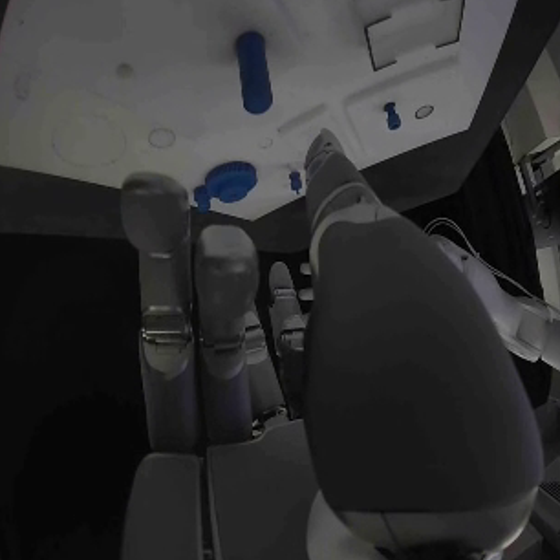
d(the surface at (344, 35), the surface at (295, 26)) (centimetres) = 3.7
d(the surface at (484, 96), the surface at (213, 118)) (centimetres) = 29.9
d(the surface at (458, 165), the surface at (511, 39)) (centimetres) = 33.5
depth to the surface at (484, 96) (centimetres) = 19.1
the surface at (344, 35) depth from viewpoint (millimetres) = 130
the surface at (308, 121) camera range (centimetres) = 21.0
